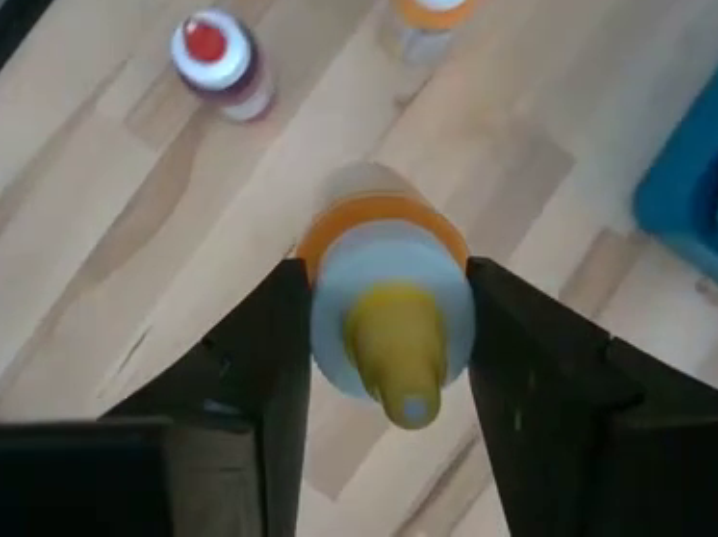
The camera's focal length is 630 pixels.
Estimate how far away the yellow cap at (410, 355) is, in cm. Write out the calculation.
True size ≈ 1.5 cm
Opposite edges: (349, 355), (445, 355)
Apparent size = 445 - 349 = 96 px
Distance from the camera = focal length * true size / apparent size = 630 * 1.5 / 96 = 9.8 cm
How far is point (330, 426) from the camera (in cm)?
32.2
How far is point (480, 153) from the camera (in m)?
0.326
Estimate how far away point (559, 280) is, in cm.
32.3
